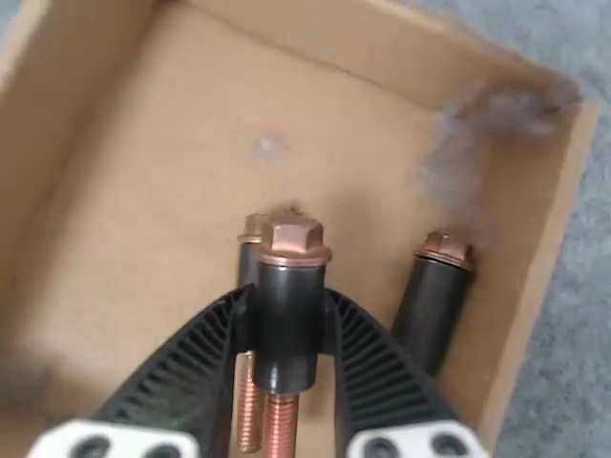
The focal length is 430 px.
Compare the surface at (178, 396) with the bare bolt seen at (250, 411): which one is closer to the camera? surface at (178, 396)
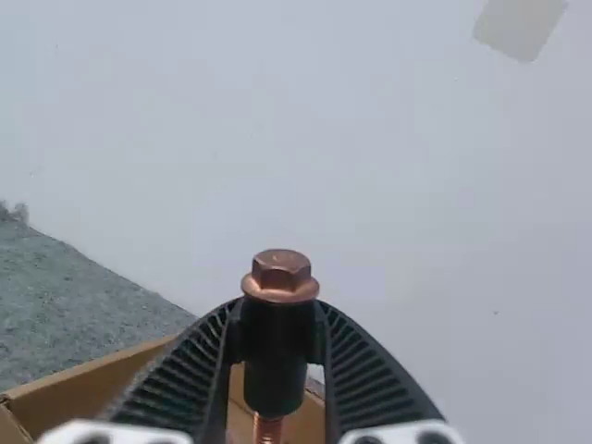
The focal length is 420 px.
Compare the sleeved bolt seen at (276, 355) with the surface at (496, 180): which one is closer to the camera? sleeved bolt seen at (276, 355)
